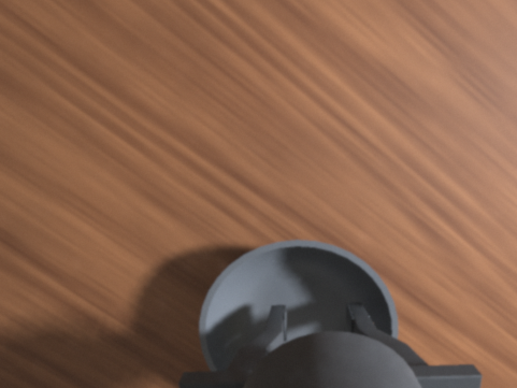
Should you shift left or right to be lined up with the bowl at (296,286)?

left

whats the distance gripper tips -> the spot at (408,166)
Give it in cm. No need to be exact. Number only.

9

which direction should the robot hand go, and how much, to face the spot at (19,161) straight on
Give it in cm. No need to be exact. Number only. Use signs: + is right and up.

(-15, 8)

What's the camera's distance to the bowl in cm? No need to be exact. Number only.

16

